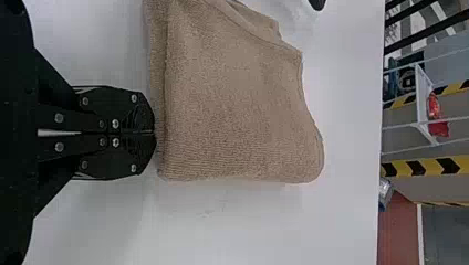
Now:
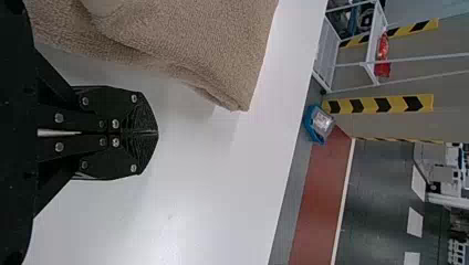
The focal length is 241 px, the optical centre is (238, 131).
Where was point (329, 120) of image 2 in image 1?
[386, 185]
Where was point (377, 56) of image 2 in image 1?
[429, 116]
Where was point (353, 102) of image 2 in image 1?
[411, 164]
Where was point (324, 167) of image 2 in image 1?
[390, 239]
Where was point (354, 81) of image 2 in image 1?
[408, 142]
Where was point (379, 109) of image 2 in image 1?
[445, 171]
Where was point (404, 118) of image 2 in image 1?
out of view
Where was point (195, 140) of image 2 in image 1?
[292, 229]
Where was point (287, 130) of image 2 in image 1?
[367, 211]
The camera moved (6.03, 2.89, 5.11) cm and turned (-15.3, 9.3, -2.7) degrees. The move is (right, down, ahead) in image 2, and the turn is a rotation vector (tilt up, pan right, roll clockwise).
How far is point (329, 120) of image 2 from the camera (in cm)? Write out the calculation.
In image 1: (386, 185)
Lens distortion: small
With the camera's turn undone = (386, 185) rotated by (15.3, -9.3, 2.7) degrees = (333, 123)
Parallax in x = 333 − 329 = 4 px, too small to triangulate
Depth ≈ 195.4 cm
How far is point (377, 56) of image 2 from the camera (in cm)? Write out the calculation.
In image 1: (429, 116)
Lens distortion: small
With the camera's turn undone = (429, 116) rotated by (15.3, -9.3, 2.7) degrees = (381, 62)
Parallax in y = 62 − 56 = 6 px, too small to triangulate
Depth ≈ 169.9 cm
